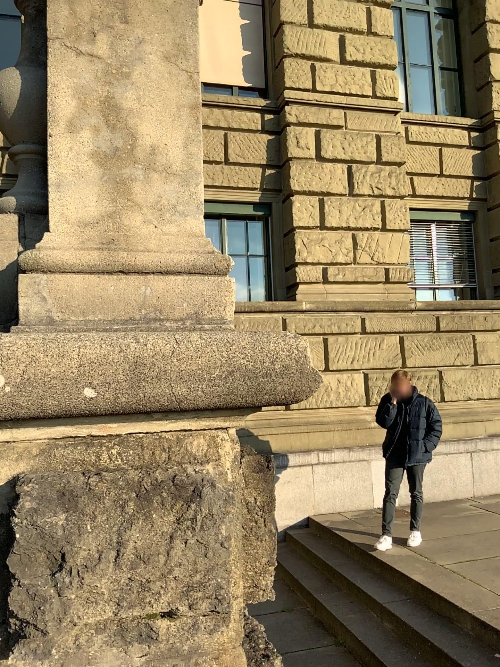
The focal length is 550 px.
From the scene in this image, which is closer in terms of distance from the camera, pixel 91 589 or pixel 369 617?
pixel 91 589

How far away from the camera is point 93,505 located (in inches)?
38.0

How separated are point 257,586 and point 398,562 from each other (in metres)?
4.27

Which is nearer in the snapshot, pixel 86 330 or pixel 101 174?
pixel 86 330

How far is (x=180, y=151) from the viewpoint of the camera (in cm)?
120

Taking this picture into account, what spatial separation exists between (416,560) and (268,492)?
4373 millimetres

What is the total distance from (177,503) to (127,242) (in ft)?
1.73

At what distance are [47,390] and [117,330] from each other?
176 millimetres

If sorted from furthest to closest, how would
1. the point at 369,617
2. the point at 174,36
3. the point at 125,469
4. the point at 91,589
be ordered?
1. the point at 369,617
2. the point at 174,36
3. the point at 125,469
4. the point at 91,589

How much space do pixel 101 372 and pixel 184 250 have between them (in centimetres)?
34

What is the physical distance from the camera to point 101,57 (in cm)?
118

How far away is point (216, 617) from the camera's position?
104cm

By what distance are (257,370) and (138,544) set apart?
1.21ft

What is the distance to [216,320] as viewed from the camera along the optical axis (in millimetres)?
1137

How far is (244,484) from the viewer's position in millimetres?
1154

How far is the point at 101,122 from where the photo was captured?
3.85ft

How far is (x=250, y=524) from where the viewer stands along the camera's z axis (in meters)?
1.15

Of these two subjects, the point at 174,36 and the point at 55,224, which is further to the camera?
the point at 174,36

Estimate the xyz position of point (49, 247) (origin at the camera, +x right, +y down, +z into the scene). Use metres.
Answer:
(-0.40, -0.16, 1.12)

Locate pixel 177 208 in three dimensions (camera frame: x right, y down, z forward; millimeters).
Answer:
(-155, -254, 1195)

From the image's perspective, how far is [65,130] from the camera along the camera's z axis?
1.17m

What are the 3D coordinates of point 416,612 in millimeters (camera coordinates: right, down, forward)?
(1283, 2187, 4242)

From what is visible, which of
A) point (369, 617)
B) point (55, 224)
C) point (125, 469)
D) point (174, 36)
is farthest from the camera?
point (369, 617)
